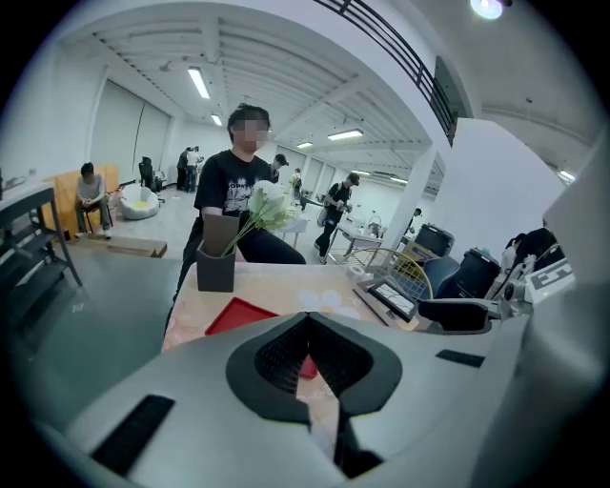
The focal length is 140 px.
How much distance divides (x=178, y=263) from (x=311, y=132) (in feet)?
15.577

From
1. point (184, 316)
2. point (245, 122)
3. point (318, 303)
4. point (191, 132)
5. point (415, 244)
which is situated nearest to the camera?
point (184, 316)

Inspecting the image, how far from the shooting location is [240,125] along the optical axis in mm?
539

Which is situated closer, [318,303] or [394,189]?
[318,303]

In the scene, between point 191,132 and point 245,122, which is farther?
point 191,132

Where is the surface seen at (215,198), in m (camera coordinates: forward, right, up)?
(0.588, -0.418, 0.206)

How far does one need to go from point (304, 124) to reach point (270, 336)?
473.7 cm

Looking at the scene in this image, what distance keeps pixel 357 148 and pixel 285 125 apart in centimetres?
231.3

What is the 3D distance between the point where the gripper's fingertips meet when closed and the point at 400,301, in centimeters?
39.5

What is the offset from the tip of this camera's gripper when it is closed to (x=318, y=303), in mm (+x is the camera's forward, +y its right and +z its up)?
(242, 25, -103)

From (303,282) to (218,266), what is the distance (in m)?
0.235

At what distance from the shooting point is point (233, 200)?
673 mm

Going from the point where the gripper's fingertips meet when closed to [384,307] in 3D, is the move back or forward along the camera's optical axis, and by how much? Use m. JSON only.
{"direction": "forward", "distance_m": 0.243}

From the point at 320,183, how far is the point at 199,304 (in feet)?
18.220

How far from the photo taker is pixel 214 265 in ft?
0.882

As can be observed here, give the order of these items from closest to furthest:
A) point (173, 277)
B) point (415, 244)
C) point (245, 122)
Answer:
point (245, 122)
point (173, 277)
point (415, 244)

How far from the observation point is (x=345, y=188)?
2.299 metres

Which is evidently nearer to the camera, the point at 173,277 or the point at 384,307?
the point at 384,307

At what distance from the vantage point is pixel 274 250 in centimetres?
75.5

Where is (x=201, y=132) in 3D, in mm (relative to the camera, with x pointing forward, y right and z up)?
(3358, -3400, 3628)

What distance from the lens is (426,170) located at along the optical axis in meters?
1.823

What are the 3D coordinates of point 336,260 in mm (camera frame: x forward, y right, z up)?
(2169, 475, -272)

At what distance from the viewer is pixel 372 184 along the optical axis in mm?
4799

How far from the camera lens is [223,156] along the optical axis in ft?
1.959

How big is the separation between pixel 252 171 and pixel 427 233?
2533mm

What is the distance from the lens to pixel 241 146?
61.2 centimetres

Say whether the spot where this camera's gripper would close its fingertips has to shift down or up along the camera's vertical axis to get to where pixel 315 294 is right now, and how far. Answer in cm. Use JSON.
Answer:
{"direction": "down", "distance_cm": 8.8}
